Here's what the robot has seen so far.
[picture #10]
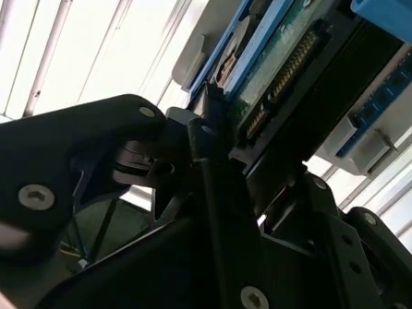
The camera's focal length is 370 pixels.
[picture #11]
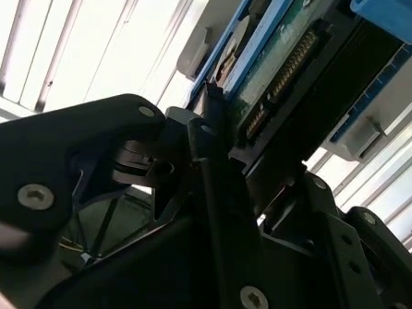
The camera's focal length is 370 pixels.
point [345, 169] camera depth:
15.4 inches
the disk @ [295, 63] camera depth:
4.4 inches
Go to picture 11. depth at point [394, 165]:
15.1 inches
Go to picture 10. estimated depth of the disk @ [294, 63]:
4.4 inches
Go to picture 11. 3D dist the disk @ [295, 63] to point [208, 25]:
8.5 inches
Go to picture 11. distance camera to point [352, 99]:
4.4 inches
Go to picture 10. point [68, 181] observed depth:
3.0 inches
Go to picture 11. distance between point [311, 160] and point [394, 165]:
3.5 inches
